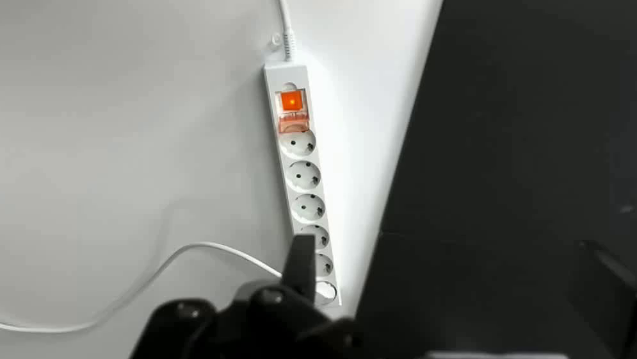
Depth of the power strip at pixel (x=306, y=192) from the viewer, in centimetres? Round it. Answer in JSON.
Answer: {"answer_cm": 57}
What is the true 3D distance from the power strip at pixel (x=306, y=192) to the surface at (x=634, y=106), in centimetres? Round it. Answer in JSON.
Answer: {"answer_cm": 42}
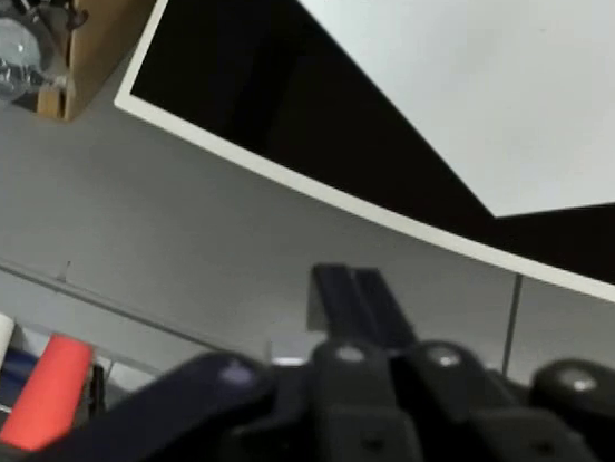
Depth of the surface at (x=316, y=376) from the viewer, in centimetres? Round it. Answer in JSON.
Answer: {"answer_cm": 13}
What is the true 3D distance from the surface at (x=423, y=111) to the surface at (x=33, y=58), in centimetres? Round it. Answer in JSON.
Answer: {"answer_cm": 64}
